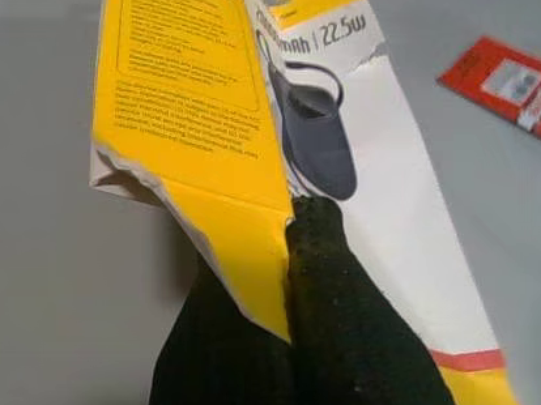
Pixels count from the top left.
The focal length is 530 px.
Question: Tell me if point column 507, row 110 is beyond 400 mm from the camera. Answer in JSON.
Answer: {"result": false}

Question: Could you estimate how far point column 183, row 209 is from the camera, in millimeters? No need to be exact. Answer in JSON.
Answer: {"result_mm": 79}

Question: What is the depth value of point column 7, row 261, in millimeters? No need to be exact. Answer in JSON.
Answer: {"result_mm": 138}

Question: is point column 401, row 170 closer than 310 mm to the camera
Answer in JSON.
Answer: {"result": true}

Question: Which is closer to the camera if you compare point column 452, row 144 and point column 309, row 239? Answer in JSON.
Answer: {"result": "point column 309, row 239"}

